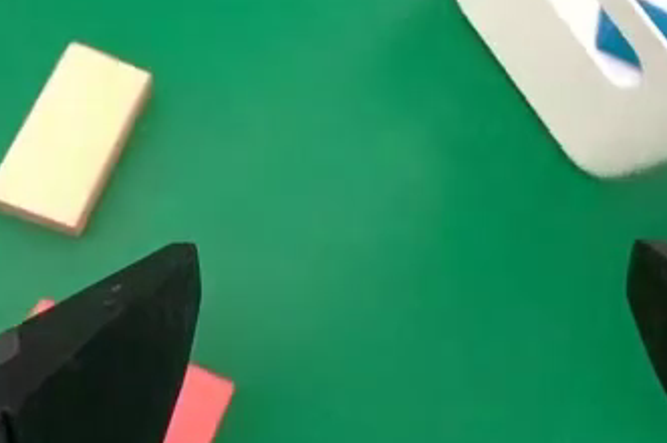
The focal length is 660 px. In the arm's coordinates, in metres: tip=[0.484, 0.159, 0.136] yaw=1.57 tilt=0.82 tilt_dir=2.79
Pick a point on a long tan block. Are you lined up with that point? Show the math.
Long tan block: at (65, 152)
Where the gripper would land if it went straight down: (251, 360)
Offset right in the image ≈ -0.067 m
Offset up in the image ≈ 0.061 m
Image right, in the arm's axes = (cos(yaw), sin(yaw)) = (cos(1.57), sin(1.57)) = (0.001, 1.000)
Image up, in the arm's axes = (-sin(yaw), cos(yaw)) = (-1.000, 0.001)
Move = offset right * image right + offset up * image up = -0.067 * (0.001, 1.000) + 0.061 * (-1.000, 0.001) = (-0.061, -0.067) m
Target = tip + move = (0.484, 0.159) + (-0.061, -0.067) = (0.423, 0.092) m
Distance to move = sqrt((-0.061)^2 + (-0.067)^2) = 0.091 m
Lined up (within 0.02 m)? 0.091 >= 0.02, so no
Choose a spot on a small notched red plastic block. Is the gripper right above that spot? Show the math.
Small notched red plastic block: at (208, 389)
Where the gripper would land if it went straight down: (251, 360)
Offset right in the image ≈ -0.017 m
Offset up in the image ≈ -0.012 m
Image right, in the arm's axes = (cos(yaw), sin(yaw)) = (cos(1.57), sin(1.57)) = (0.001, 1.000)
Image up, in the arm's axes = (-sin(yaw), cos(yaw)) = (-1.000, 0.001)
Move = offset right * image right + offset up * image up = -0.017 * (0.001, 1.000) + (-0.012) * (-1.000, 0.001) = (0.012, -0.017) m
Target = tip + move = (0.484, 0.159) + (0.012, -0.017) = (0.496, 0.142) m
Distance to move = sqrt(0.012^2 + (-0.017)^2) = 0.021 m
Lined up (within 0.02 m)? 0.021 >= 0.02, so no
